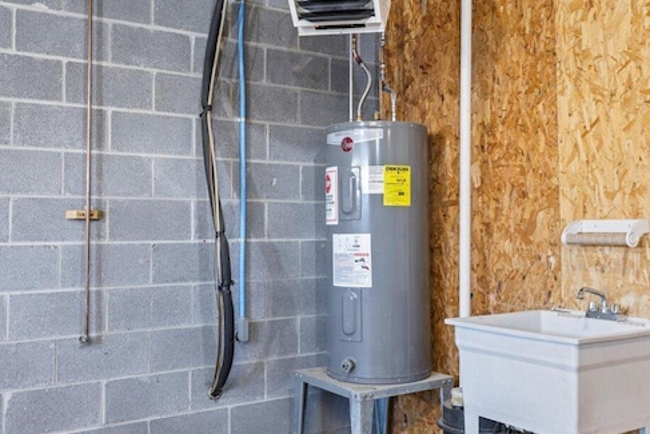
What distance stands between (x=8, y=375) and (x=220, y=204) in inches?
42.8

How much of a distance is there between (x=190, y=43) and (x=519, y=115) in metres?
1.47

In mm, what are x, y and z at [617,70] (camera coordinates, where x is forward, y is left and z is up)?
(2237, -1030, 517)

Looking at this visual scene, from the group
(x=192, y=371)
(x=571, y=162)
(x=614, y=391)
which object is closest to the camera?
(x=614, y=391)

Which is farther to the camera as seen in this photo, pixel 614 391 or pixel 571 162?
pixel 571 162

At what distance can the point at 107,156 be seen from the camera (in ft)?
8.71

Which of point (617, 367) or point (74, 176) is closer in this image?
point (617, 367)

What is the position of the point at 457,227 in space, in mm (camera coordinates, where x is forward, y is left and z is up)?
(2891, -604, -49)

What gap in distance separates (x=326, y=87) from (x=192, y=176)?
85 cm

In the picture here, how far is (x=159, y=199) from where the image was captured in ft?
9.05

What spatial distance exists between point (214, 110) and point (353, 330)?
1.17 m

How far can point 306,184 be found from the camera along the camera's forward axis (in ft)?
10.3

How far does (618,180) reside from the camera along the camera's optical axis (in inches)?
87.4

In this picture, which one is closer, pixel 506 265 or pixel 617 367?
pixel 617 367

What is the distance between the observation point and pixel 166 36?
2807 millimetres

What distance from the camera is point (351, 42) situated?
9.97 ft

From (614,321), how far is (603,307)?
73 millimetres

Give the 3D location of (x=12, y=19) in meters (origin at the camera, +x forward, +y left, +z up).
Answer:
(2.49, 1.21, 0.76)

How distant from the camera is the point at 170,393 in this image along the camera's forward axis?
2.75 metres

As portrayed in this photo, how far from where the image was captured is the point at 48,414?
2.50 m

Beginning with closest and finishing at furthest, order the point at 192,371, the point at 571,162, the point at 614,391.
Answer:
1. the point at 614,391
2. the point at 571,162
3. the point at 192,371

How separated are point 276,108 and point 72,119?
3.05ft

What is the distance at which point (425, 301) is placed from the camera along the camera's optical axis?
2802mm
